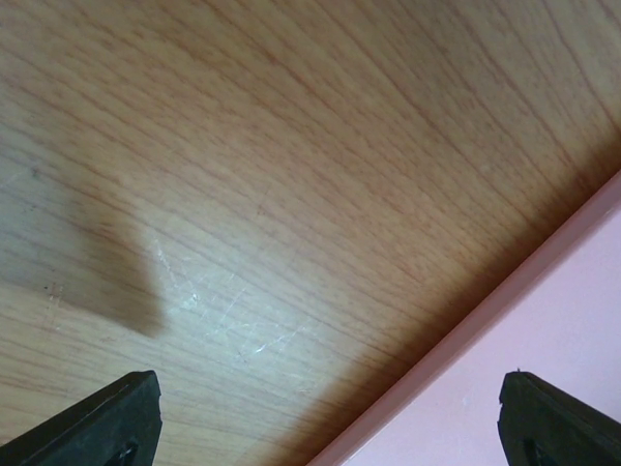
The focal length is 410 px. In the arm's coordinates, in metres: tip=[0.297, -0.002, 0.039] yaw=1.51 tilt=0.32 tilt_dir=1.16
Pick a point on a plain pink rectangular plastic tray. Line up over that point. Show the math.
Plain pink rectangular plastic tray: pixel (573, 318)
Where the gripper would land: (302, 321)
Error right in the picture ≈ 0.105 m
Error up in the picture ≈ -0.023 m
Picture right, in the arm's axes = (cos(yaw), sin(yaw)) = (cos(1.51), sin(1.51)) = (0.061, 0.998)
Picture up, in the arm's axes = (-sin(yaw), cos(yaw)) = (-0.998, 0.061)
Move = error right × picture right + error up × picture up = 0.105 × (0.061, 0.998) + (-0.023) × (-0.998, 0.061) = (0.029, 0.103) m
Target = tip + move = (0.297, -0.002) + (0.029, 0.103) = (0.326, 0.101) m
Length of the move = √(0.029² + 0.103²) = 0.107 m
Lined up already (within 0.02 m)? 0.107 ≥ 0.02, so no
